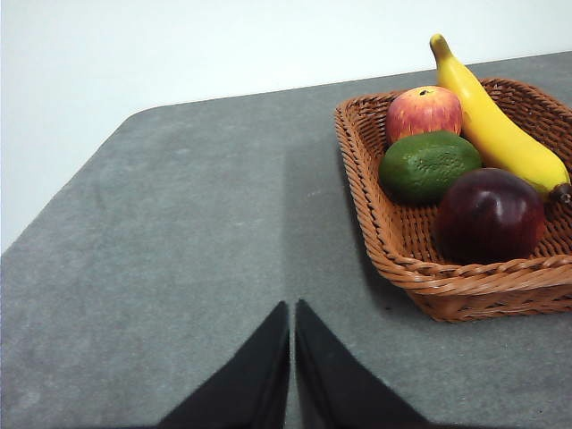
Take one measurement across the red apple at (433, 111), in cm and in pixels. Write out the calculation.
Real size ~ 6.5 cm
Opposite edges: (386, 117), (460, 108)
Size in pixels = sqrt((460 - 386)**2 + (117 - 108)**2) = 75 px
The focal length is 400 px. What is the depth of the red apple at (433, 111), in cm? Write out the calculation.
Distance from the camera = focal length * real size / size in pixels = 400 * 6.5 / 75 = 34.7 cm
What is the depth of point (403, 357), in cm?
23.6
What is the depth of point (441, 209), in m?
0.27
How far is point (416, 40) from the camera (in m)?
0.67
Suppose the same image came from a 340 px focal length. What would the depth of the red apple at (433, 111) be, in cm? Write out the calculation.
Distance from the camera = focal length * real size / size in pixels = 340 * 6.5 / 75 = 29.5 cm
